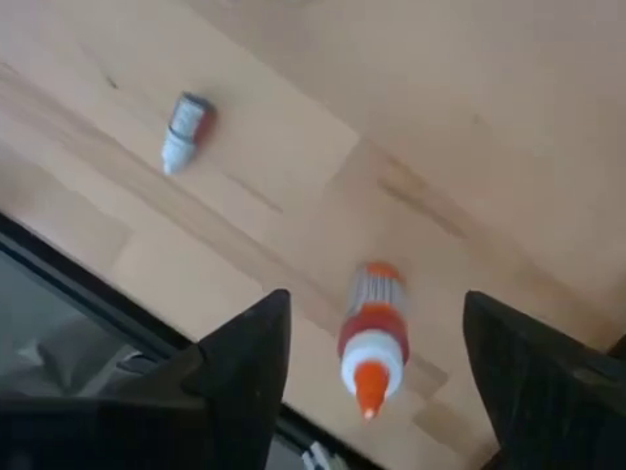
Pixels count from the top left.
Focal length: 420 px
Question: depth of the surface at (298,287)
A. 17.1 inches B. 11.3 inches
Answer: B.

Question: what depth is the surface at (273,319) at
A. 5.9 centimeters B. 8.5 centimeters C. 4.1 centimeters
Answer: B.

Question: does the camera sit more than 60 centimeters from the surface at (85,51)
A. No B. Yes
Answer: A.

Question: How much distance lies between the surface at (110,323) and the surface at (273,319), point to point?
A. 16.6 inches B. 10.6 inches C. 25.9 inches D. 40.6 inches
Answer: B.

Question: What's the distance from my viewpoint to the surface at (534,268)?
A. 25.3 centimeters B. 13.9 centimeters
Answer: A.

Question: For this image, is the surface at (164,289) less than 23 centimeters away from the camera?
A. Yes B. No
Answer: B.

